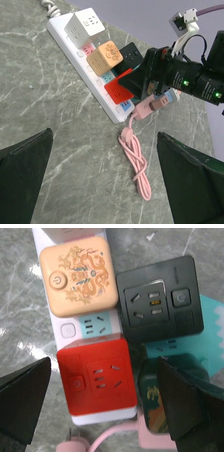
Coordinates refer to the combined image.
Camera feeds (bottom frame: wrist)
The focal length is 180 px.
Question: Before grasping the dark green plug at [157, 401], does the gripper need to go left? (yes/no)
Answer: no

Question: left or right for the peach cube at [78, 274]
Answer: left

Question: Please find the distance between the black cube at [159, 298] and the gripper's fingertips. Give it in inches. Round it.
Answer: 3 inches

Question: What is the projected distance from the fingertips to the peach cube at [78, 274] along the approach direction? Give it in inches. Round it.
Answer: 2 inches

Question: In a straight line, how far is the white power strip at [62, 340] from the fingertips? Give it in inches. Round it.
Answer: 3 inches

